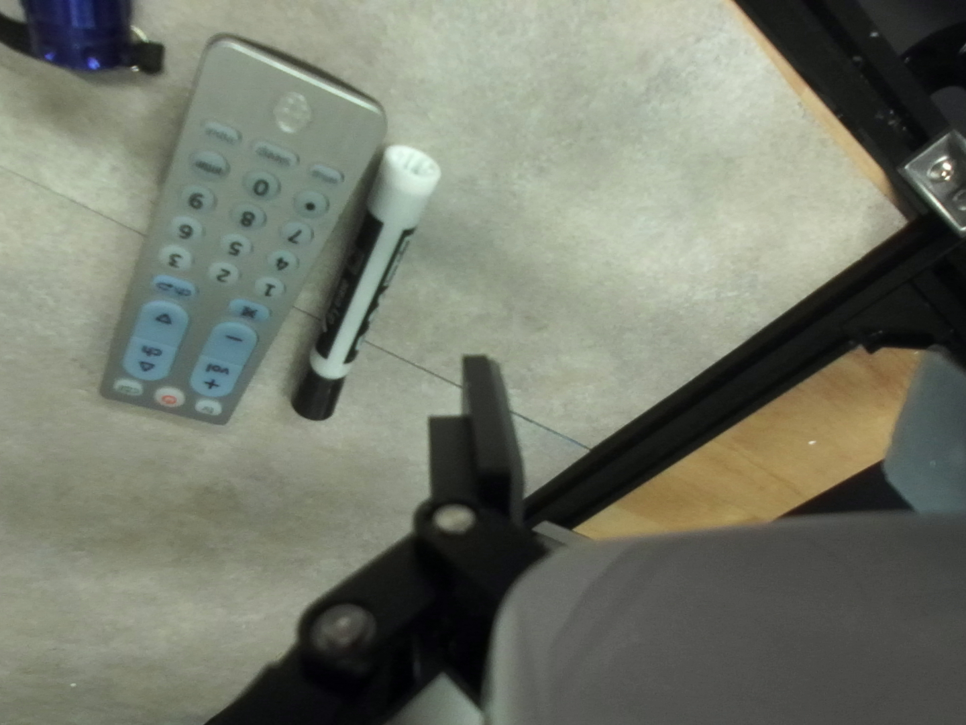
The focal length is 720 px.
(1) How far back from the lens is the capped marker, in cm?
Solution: 24.3 cm
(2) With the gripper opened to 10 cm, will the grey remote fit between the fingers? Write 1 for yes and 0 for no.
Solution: 1
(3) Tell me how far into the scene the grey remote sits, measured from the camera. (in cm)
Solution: 21.3 cm
